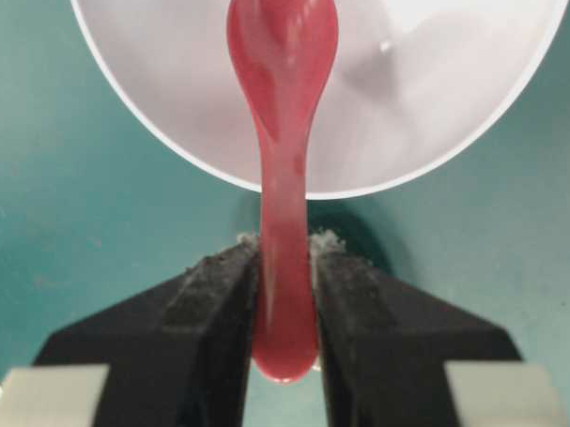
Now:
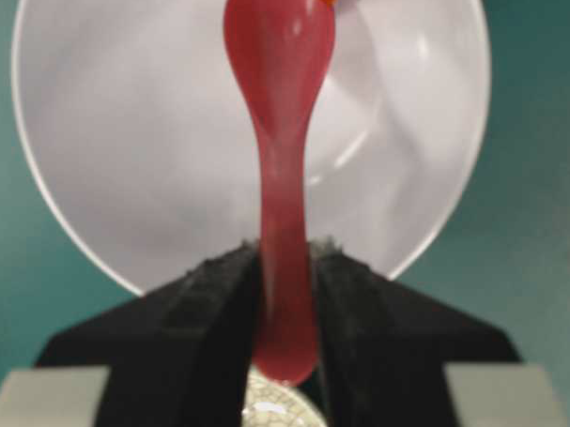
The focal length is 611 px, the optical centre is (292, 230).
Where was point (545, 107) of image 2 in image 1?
out of view
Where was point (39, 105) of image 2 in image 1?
out of view
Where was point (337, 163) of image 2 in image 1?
[403, 30]
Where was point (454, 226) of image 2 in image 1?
[526, 97]
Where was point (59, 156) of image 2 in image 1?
[115, 25]
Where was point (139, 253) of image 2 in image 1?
[200, 128]
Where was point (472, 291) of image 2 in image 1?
[543, 166]
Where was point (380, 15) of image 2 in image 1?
out of view
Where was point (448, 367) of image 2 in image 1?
on the gripper
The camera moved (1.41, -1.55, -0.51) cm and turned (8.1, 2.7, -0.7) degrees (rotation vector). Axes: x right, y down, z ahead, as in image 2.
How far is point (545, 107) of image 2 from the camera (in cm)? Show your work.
Match in image 1: out of view, so can't triangulate
Depth by eye: about 23.7 cm
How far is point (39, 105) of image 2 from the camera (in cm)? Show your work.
Match in image 1: out of view, so can't triangulate
Depth by eye: about 22.2 cm
